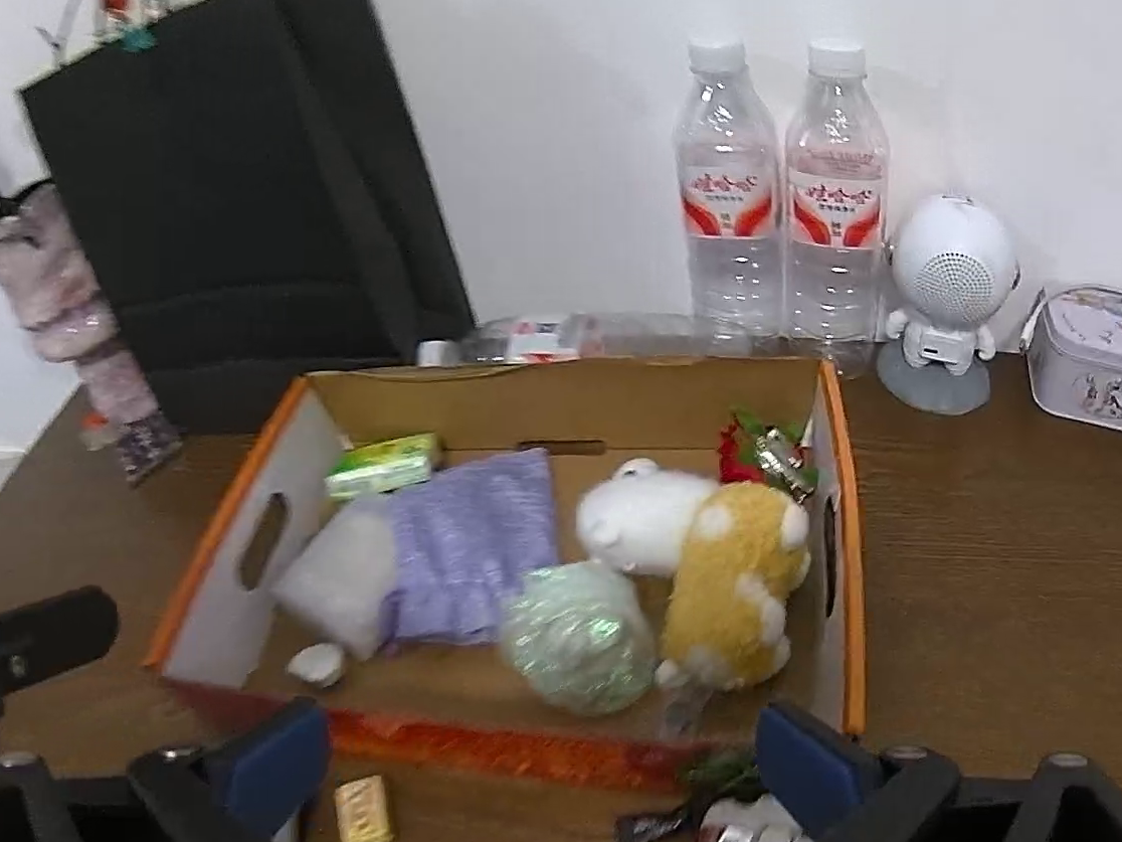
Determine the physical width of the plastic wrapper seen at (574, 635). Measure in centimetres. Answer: 6.7 centimetres.
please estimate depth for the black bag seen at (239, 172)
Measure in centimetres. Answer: 38.3 centimetres.
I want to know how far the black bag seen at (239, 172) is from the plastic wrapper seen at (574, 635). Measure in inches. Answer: 13.0 inches.
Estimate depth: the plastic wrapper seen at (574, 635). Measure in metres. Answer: 0.323 metres.
